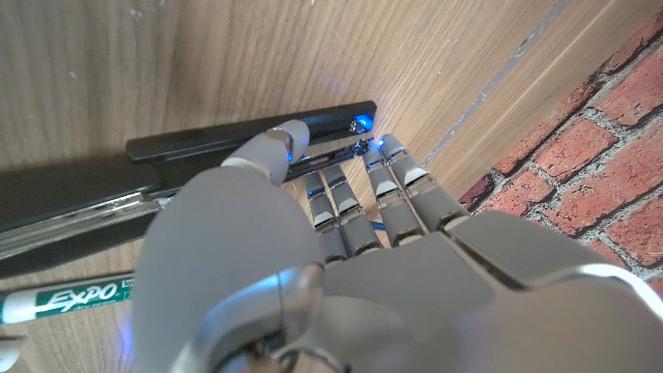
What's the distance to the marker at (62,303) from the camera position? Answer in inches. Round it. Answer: 6
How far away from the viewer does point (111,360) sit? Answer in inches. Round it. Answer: 10
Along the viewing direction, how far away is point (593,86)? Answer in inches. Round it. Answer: 15
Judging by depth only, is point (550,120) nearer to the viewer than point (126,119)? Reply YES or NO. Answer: NO
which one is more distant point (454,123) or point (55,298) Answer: point (454,123)
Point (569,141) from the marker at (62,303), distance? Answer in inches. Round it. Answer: 25
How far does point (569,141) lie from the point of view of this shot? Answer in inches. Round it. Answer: 15
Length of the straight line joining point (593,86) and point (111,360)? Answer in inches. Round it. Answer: 30
